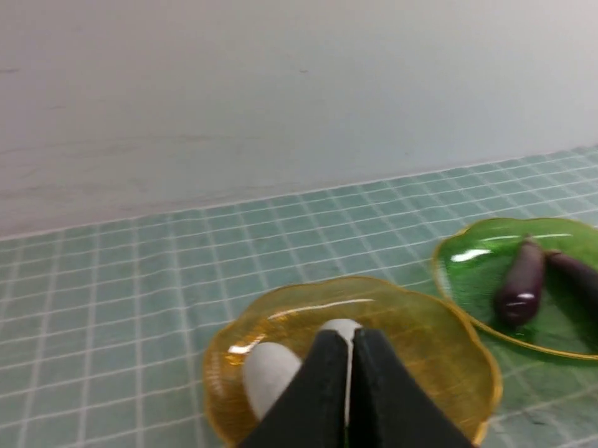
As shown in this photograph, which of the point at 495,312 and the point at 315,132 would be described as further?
the point at 315,132

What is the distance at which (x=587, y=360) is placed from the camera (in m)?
0.492

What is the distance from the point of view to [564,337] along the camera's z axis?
538 mm

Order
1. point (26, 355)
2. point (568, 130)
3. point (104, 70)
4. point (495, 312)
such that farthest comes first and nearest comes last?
1. point (568, 130)
2. point (104, 70)
3. point (26, 355)
4. point (495, 312)

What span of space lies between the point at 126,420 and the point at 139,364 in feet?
0.222

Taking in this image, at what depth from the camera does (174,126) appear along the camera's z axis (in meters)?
0.779

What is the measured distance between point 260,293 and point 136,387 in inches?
6.66

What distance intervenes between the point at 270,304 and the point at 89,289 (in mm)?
242

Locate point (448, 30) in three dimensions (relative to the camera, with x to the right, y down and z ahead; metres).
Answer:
(0.213, -0.276, 0.794)

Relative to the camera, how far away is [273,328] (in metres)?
0.554

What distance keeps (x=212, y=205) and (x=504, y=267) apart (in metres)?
0.423

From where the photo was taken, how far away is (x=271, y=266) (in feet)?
2.255

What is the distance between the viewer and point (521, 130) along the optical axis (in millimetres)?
903

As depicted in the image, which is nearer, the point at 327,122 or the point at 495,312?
the point at 495,312

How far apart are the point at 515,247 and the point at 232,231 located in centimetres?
36.6

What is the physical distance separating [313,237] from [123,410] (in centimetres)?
32.5

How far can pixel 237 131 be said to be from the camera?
0.801 m

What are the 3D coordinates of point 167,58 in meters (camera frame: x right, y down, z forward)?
(-0.166, -0.210, 0.732)

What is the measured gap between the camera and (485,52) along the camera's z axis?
0.822 metres

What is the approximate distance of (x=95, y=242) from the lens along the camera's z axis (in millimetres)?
763

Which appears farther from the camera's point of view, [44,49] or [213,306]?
[44,49]

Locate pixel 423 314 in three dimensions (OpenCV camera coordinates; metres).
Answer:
(0.124, 0.090, 0.550)

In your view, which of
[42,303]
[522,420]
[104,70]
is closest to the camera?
[522,420]
